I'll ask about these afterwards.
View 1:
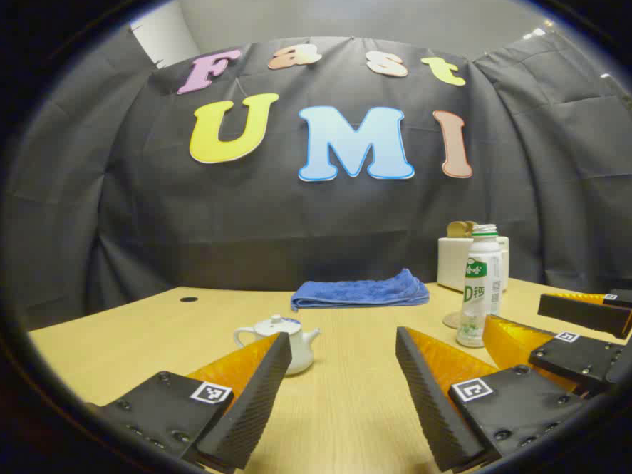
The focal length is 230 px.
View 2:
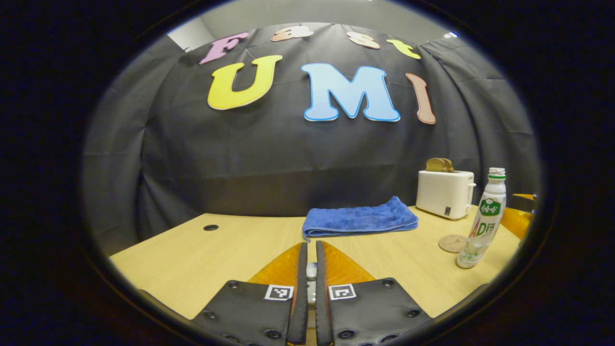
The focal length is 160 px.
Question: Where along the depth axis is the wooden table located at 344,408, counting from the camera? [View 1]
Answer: 16.9 cm

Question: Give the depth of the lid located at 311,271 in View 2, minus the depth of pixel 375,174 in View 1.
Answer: -51.7 cm

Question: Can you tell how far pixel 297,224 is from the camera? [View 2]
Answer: 49.4 cm

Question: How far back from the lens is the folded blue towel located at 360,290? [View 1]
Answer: 54.1 cm

